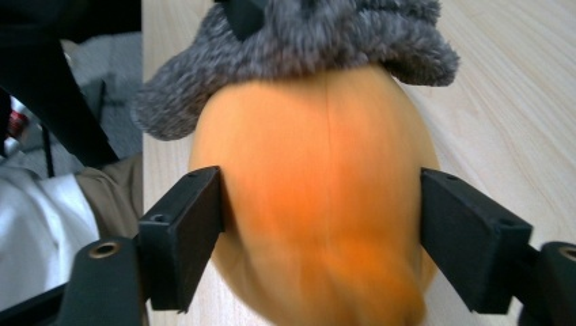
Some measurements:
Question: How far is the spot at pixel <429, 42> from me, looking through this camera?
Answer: roughly 11.8 cm

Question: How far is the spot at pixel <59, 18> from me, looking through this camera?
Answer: roughly 28.4 cm

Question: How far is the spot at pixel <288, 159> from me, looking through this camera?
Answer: roughly 8.1 cm

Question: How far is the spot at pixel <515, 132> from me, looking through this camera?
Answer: roughly 21.1 cm

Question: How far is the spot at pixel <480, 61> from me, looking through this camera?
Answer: roughly 25.1 cm

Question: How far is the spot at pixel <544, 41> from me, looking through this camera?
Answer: roughly 25.4 cm

